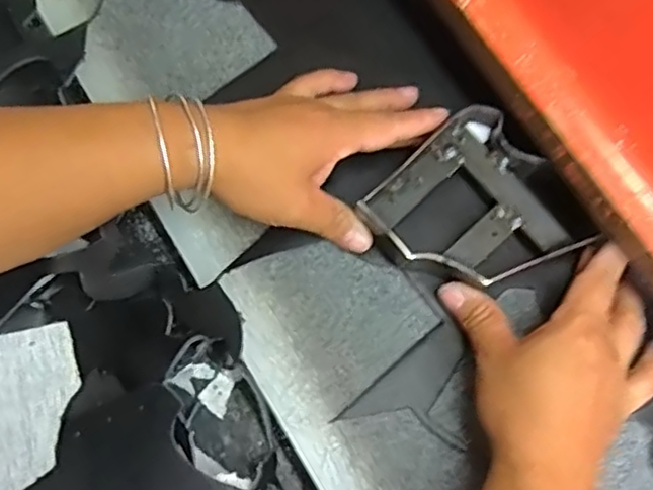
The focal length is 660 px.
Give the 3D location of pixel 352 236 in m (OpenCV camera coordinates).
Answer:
(0.016, -0.005, 0.398)

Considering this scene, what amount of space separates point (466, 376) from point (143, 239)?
22.6cm

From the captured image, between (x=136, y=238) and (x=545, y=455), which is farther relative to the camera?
(x=136, y=238)

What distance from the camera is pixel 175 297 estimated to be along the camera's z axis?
39.9 cm

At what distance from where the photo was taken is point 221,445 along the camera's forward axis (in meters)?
0.404

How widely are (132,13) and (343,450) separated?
12.35 inches

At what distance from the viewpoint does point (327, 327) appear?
0.396m

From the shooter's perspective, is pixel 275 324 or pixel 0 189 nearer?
pixel 0 189

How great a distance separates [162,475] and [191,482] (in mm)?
16

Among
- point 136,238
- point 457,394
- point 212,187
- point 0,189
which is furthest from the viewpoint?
point 136,238

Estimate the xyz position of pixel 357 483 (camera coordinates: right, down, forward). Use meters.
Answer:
(0.018, 0.135, 0.373)

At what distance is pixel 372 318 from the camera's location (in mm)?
400

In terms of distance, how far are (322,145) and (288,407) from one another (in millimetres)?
151

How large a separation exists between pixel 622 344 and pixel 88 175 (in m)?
0.304

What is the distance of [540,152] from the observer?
389mm

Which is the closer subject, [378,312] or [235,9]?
[378,312]

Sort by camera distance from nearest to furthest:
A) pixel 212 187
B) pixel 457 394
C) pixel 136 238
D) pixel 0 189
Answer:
pixel 0 189 < pixel 212 187 < pixel 457 394 < pixel 136 238

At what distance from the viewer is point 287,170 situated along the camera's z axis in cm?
36.3

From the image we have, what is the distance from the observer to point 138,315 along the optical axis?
1.373 ft

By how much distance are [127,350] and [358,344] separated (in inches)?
5.76

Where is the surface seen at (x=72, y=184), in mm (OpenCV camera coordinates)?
(-124, -29, 324)

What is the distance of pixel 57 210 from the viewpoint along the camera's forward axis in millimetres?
325

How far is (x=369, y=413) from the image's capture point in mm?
383
